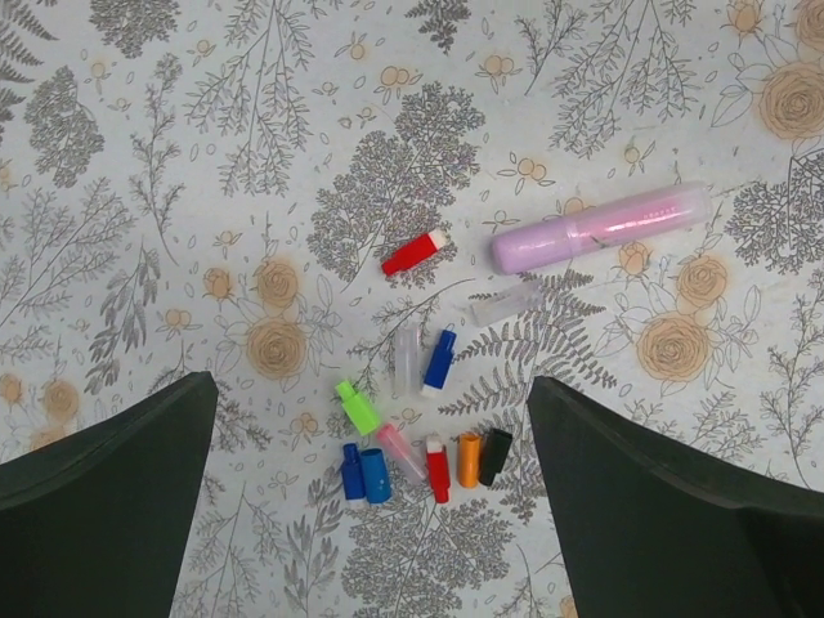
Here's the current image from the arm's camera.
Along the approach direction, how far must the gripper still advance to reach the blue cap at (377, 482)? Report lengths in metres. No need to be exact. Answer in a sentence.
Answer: The blue cap at (377, 482) lies ahead of the gripper tips, along the gripper axis, by 0.06 metres.
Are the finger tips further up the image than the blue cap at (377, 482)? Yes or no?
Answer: Yes.
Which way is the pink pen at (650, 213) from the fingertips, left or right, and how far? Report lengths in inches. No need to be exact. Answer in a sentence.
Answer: Centering the tool tip on the pink pen at (650, 213) calls for a sideways translation of 6 inches right.
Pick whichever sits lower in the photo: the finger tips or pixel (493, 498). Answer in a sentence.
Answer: In the photo, pixel (493, 498) appears lower than the finger tips.
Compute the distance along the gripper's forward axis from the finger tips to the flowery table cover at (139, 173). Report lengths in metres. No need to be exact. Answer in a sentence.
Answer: Ignoring sideways offset, the flowery table cover at (139, 173) is ahead of the fingertips along the tool axis by 0.21 metres.
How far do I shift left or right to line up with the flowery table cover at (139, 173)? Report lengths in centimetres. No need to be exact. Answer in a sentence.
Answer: The off-center distance of the flowery table cover at (139, 173) from the gripper centerline is 15 centimetres left.
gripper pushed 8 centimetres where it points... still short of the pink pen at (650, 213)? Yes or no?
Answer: yes
